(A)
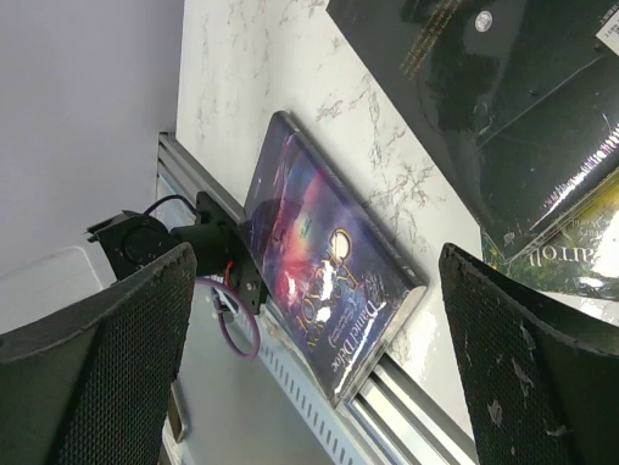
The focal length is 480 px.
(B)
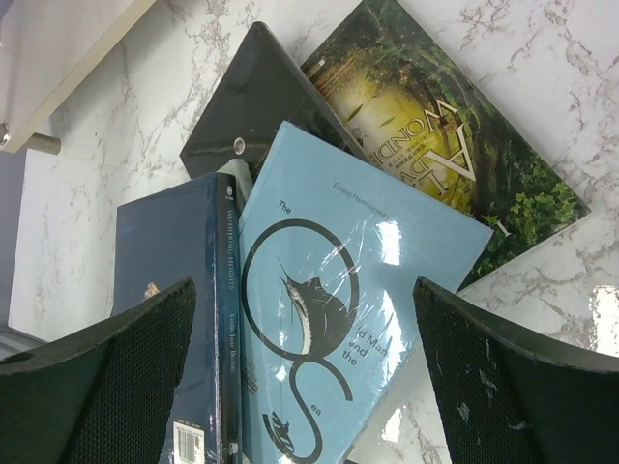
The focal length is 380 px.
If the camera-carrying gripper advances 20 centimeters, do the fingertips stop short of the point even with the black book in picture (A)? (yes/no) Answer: No.
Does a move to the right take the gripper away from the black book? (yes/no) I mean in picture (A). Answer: No.
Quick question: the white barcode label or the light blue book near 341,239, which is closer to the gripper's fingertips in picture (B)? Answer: The light blue book.
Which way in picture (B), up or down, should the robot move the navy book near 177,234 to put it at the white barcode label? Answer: Down.
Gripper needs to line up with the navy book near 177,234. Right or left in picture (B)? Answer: Left.
